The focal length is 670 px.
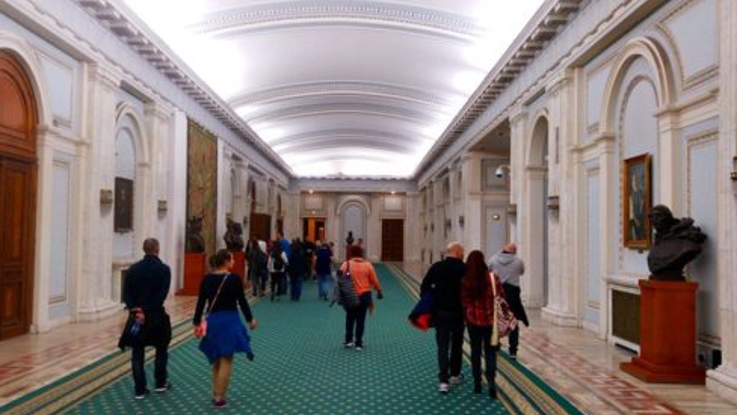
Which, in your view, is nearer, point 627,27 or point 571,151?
point 627,27

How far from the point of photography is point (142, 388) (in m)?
5.78

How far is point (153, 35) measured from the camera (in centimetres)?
1168

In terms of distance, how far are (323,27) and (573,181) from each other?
22.4 ft

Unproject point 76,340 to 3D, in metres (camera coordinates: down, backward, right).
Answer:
(1.66, -8.53, -3.65)

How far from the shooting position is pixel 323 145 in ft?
104

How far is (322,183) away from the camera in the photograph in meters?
36.9

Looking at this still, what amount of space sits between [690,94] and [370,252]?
31598mm

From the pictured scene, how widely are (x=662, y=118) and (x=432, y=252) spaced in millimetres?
21800

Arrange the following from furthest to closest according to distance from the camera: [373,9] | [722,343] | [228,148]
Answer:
[228,148] > [373,9] > [722,343]

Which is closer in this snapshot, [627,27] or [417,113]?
[627,27]

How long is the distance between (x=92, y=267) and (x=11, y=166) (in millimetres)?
2332

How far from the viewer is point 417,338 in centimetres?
931

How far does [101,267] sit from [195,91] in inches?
229

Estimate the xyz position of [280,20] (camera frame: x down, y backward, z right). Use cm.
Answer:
(-376, -1356, -177)

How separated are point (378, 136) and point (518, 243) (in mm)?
16306

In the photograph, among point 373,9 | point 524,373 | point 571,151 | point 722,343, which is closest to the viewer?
point 722,343

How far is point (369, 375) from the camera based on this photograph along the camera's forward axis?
687cm

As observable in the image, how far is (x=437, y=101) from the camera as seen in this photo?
20.2 metres

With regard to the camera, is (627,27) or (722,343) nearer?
(722,343)

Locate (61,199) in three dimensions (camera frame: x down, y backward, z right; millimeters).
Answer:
(-108, -9718, -4381)

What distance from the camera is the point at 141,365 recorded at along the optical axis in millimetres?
5752

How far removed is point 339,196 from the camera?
125 ft
